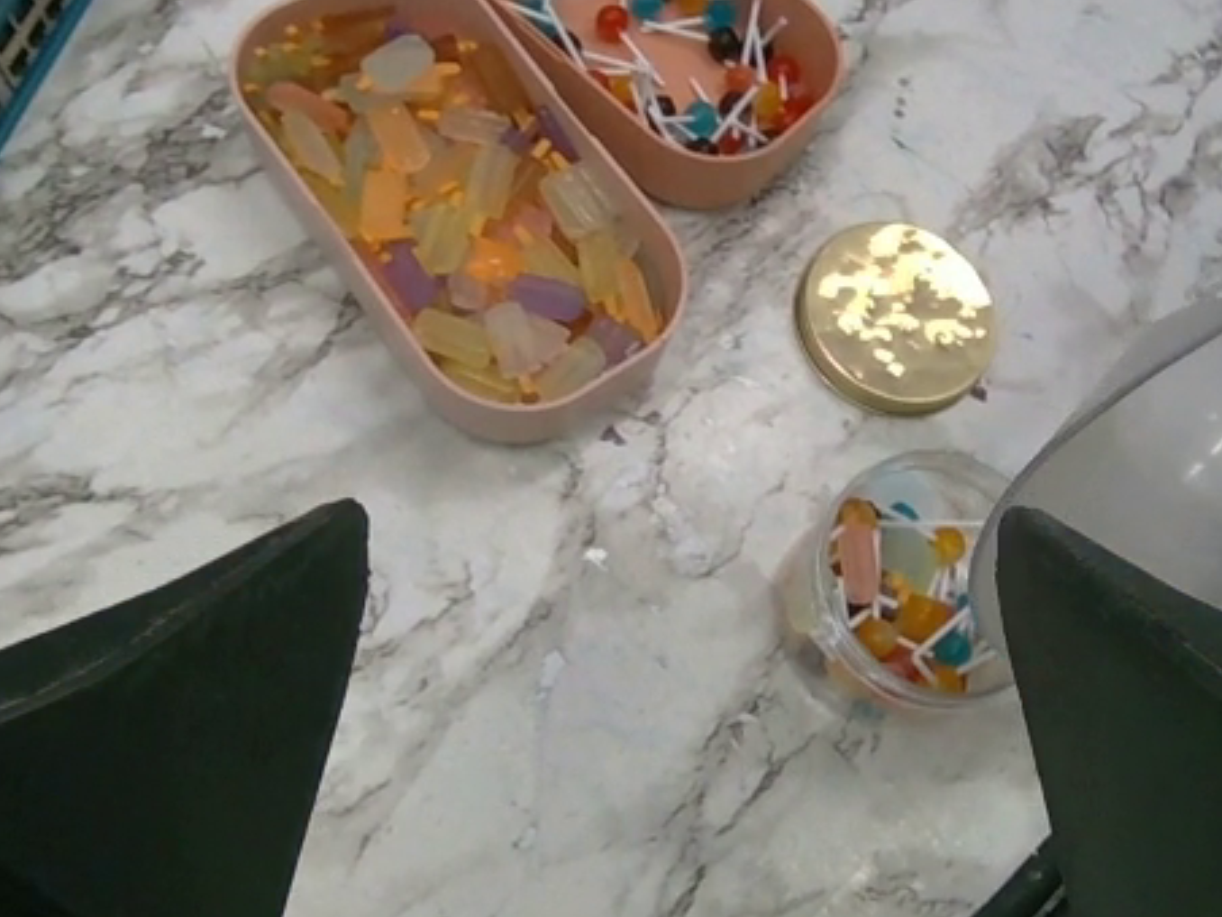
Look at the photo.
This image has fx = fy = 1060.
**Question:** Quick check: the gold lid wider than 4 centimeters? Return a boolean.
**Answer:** true

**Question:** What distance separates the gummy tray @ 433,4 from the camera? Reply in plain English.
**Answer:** 41.3 centimeters.

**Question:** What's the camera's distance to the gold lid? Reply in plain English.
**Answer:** It's roughly 43.0 centimeters from the lens.

